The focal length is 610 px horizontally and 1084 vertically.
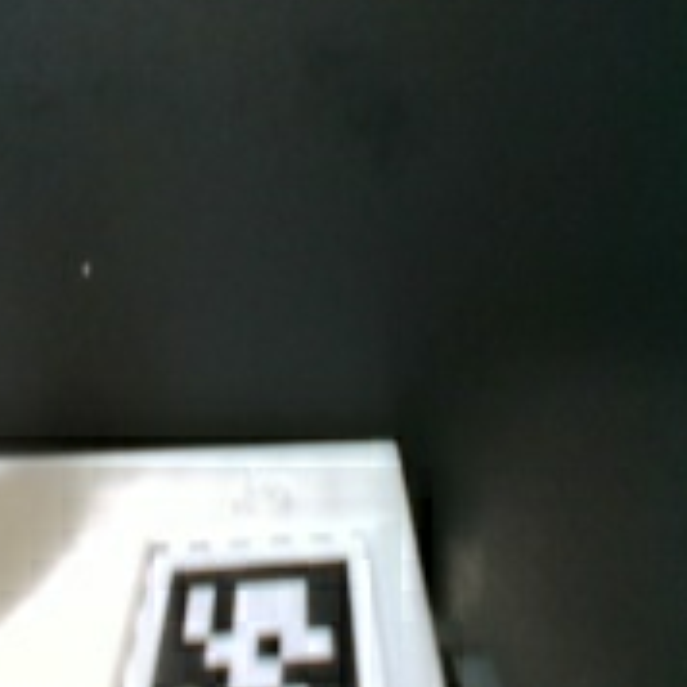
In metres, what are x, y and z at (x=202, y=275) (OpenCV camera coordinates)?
(-0.019, -0.005, 0.082)

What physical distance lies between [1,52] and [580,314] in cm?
7.8

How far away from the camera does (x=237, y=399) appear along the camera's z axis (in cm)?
8.5

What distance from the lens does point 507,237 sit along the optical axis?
8.2cm

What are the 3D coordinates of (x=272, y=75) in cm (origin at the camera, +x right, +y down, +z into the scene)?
(-0.9, -1.9, 7.7)

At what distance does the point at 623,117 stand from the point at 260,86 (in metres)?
0.05

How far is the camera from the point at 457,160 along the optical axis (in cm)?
8.0

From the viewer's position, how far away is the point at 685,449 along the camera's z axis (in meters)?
0.09

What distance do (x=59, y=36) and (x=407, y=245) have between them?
4.7cm

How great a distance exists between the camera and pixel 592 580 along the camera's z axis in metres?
0.09

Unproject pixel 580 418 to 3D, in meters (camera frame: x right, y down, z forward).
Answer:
(0.033, 0.006, 0.087)

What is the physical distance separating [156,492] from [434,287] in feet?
0.13

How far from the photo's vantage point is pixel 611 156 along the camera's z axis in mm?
81

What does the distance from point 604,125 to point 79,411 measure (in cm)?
7.4

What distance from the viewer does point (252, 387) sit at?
0.09 meters

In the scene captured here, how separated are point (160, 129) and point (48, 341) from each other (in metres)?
0.02

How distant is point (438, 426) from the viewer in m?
0.09

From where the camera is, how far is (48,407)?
85mm
